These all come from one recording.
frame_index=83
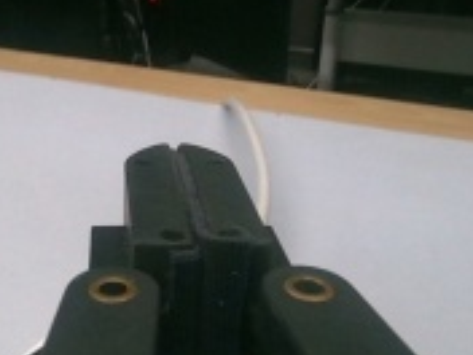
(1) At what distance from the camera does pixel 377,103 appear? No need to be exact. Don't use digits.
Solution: Fifty-one centimetres.
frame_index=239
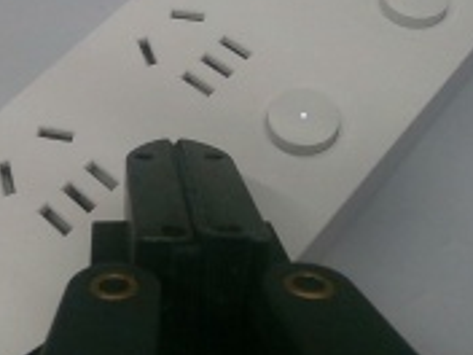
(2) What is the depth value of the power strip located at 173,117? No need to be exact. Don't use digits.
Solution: Twelve centimetres.
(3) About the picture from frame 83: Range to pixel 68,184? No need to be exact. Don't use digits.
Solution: Thirty-five centimetres.
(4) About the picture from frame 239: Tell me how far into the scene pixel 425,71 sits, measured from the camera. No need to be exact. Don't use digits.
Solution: Thirteen centimetres.
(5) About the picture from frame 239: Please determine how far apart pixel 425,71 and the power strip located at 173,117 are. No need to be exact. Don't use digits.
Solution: Five centimetres.
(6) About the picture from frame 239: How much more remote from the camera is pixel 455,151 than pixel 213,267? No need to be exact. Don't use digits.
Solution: Eight centimetres.
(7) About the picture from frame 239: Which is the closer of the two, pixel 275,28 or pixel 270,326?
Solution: Pixel 270,326.
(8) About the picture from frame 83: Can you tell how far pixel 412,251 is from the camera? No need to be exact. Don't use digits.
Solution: Thirty-two centimetres.
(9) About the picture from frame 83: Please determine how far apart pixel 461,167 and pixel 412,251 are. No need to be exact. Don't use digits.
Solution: Ten centimetres.
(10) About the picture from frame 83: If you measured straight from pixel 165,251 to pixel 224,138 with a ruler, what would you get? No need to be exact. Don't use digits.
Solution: Thirty-four centimetres.
